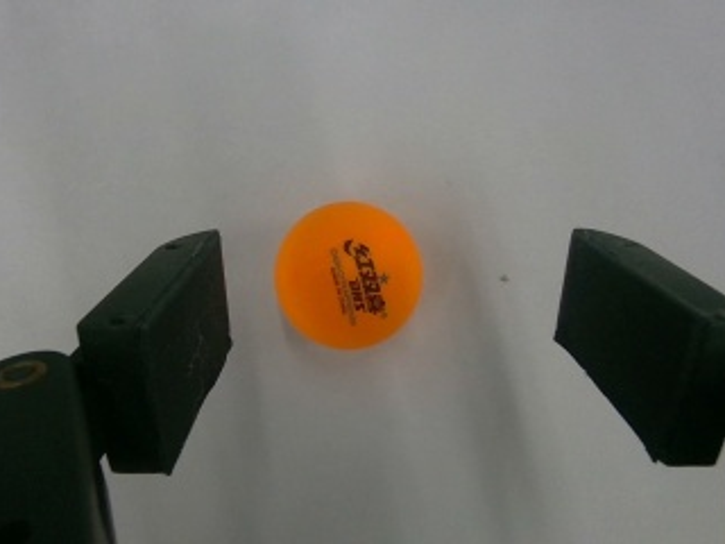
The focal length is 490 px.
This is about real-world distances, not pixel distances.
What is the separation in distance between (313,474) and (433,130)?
114mm

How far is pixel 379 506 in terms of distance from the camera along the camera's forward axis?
0.491 feet

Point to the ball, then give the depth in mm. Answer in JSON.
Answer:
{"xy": [347, 277], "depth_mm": 117}

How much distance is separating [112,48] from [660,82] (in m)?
0.18

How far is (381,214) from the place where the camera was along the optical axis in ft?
0.41

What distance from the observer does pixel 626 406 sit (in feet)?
0.28

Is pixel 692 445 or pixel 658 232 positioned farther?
pixel 658 232

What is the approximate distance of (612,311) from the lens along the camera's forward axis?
87mm

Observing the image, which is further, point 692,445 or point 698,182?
point 698,182

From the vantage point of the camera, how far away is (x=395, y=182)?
15.7 centimetres

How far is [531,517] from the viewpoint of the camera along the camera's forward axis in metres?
0.15

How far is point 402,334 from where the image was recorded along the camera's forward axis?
15.3 centimetres

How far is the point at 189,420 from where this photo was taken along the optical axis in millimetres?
83

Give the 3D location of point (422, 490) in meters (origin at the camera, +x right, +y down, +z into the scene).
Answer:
(0.018, 0.066, 0.149)

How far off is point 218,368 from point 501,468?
9.6 cm

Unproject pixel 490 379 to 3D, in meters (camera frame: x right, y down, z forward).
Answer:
(0.039, 0.033, 0.150)

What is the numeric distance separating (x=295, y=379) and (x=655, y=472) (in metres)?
0.11

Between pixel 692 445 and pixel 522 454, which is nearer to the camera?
pixel 692 445
